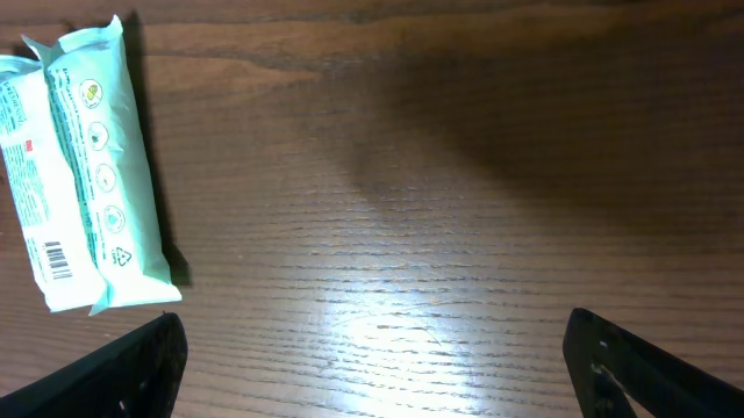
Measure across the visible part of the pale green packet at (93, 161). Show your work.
Real span ≈ 13.2 cm
Endpoints: (66, 35), (125, 305)
Span in pixels = sqrt((125 - 66)^2 + (305 - 35)^2) = 276 px
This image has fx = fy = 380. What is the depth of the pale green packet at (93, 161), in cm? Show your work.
Depth = focal length * real span / span in pixels = 380 * 13.2 / 276 = 18.2 cm
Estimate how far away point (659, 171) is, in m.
0.133
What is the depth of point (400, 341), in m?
0.164
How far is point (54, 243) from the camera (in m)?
0.182
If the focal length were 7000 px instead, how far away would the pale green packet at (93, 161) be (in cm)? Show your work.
Depth = focal length * real span / span in pixels = 7000 * 13.2 / 276 = 334.8 cm
